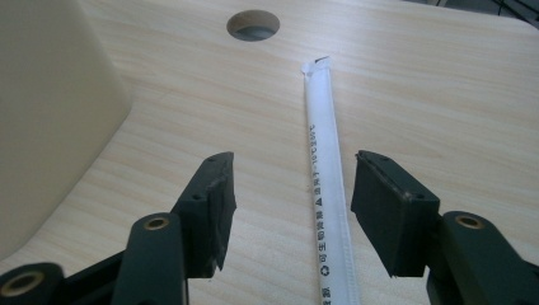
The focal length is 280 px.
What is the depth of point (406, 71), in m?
0.223
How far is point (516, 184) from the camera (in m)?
0.170
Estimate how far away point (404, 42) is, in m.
0.242
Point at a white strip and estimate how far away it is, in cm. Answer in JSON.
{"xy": [340, 285], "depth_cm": 13.4}
